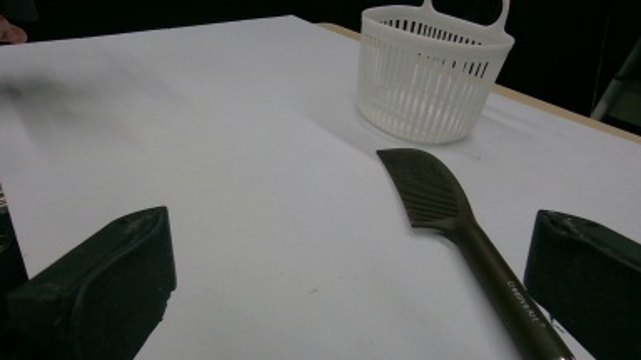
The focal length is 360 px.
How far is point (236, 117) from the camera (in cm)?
35.9
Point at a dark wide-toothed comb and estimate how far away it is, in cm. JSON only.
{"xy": [429, 192], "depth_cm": 27.2}
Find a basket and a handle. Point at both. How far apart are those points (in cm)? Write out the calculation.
Basket: at (433, 55), depth ≈ 28.5 cm
Handle: at (548, 357), depth ≈ 16.3 cm
Offset in the image plane ≈ 18.5 cm
Depth offset = 28.5 − 16.3 = 12.2 cm
Total distance = √(offset in the image plane² + depth offset²) = √(18.5² + 12.2²) = 22.2 cm
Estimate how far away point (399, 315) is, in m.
0.20
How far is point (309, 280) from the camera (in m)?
0.21
